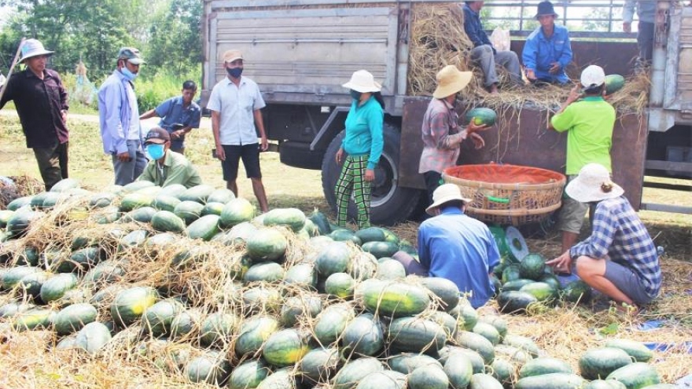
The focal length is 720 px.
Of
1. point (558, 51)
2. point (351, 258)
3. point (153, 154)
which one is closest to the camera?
point (351, 258)

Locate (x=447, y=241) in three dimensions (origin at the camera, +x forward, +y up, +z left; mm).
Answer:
(5176, -340, -729)

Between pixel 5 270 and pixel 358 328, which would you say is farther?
pixel 5 270

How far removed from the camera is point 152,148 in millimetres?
6984

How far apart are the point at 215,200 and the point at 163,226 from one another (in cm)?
62

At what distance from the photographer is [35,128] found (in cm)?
823

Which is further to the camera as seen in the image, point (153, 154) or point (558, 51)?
point (558, 51)

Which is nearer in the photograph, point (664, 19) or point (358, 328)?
point (358, 328)

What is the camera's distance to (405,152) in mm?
8609

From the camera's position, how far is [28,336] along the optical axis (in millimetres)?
4652

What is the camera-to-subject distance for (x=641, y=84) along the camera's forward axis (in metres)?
7.52

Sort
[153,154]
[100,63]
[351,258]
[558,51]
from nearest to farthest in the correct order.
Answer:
[351,258]
[153,154]
[558,51]
[100,63]

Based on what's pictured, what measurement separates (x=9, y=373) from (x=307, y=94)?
5632 mm

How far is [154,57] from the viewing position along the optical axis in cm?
4506

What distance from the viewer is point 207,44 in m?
9.84

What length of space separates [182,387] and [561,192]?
459 cm

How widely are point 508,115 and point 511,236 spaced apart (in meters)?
1.43

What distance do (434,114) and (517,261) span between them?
5.79 feet

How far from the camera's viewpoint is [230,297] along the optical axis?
4574mm

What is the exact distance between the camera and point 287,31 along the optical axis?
9.17 m

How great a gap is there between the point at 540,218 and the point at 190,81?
5.48 meters

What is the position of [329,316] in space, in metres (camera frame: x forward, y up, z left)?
(4.10, -0.70, 0.10)

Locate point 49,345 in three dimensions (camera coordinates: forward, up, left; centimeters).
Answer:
(470, -99, 194)
